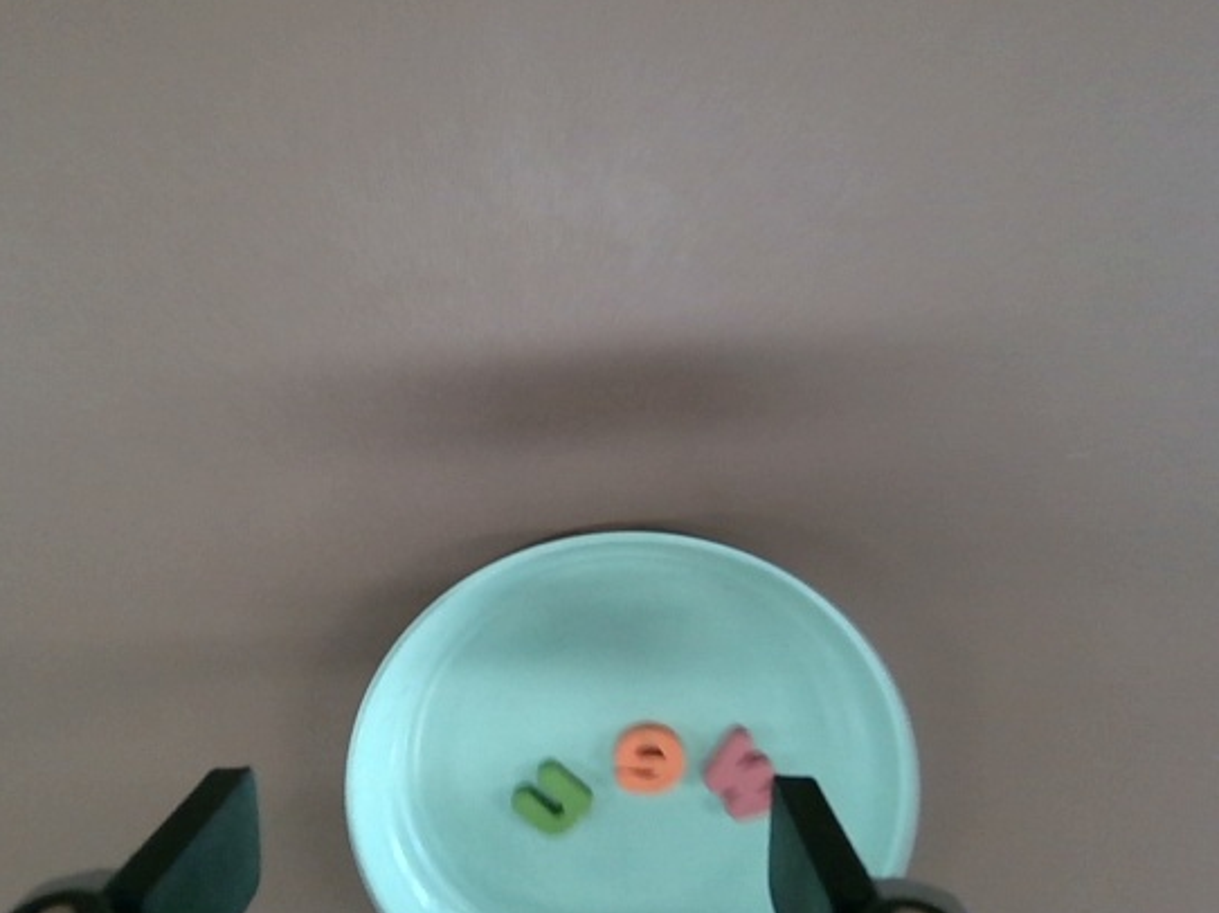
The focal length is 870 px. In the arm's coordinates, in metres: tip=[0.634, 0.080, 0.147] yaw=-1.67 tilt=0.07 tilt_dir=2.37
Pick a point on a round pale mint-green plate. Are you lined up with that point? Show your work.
Round pale mint-green plate: at (581, 639)
Going straight down, the gripper lands at: (562, 576)
Error right in the image: about 0.006 m
Error up in the image: about -0.024 m
Image right, in the arm's axes = (cos(yaw), sin(yaw)) = (cos(-1.67), sin(-1.67)) = (-0.099, -0.995)
Image up, in the arm's axes = (-sin(yaw), cos(yaw)) = (0.995, -0.099)
Move = error right * image right + error up * image up = 0.006 * (-0.099, -0.995) + (-0.024) * (0.995, -0.099) = (-0.024, -0.004) m
New position = tip + move = (0.634, 0.080) + (-0.024, -0.004) = (0.610, 0.076) m
Length of the move = sqrt((-0.024)^2 + (-0.004)^2) = 0.024 m
Lined up (within 0.02 m)? 0.024 >= 0.02, so no
